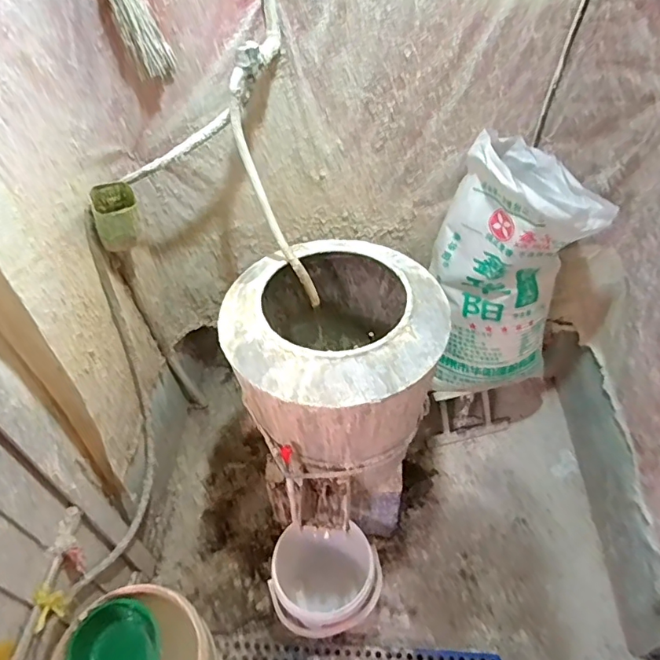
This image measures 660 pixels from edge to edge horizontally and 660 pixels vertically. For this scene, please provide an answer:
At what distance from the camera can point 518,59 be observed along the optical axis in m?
1.123

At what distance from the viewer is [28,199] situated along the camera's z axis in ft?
3.108

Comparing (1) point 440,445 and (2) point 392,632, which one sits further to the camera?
(1) point 440,445

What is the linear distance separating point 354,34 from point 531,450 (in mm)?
1475

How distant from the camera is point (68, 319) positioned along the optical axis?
109.2cm

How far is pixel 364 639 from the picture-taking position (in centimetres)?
138.5

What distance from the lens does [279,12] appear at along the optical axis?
1.083 m

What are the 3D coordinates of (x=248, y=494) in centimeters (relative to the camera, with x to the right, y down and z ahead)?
(-27.8, 56.2, 168.5)

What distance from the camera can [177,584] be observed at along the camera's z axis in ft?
4.991

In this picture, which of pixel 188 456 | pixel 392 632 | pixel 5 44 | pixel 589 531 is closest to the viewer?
pixel 5 44

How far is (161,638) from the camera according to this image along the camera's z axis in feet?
3.611

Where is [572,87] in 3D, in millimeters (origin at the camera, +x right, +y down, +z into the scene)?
(574, -574, 1167)

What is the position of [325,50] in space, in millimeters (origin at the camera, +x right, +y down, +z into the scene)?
(-10, -645, 1139)

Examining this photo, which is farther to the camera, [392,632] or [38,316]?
[392,632]

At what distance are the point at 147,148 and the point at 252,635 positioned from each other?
4.545ft

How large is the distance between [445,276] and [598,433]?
0.749 meters

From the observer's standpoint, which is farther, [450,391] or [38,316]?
[450,391]

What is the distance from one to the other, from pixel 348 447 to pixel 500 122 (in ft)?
2.908

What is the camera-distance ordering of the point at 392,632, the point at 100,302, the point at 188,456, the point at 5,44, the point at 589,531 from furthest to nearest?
the point at 188,456, the point at 589,531, the point at 392,632, the point at 100,302, the point at 5,44

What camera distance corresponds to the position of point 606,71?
1135 millimetres

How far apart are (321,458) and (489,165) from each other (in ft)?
2.476

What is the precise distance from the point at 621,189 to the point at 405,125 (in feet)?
2.113

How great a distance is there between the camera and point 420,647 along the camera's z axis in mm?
1372
